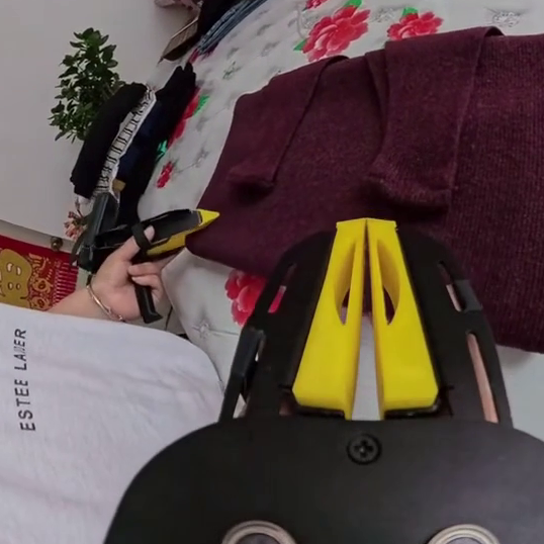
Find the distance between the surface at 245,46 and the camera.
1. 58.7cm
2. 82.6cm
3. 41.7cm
1. 58.7cm
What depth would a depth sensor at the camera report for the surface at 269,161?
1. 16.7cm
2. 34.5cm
2. 34.5cm
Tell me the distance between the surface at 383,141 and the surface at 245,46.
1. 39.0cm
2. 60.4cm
2. 60.4cm
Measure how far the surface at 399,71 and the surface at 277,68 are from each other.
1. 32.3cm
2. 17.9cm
1. 32.3cm
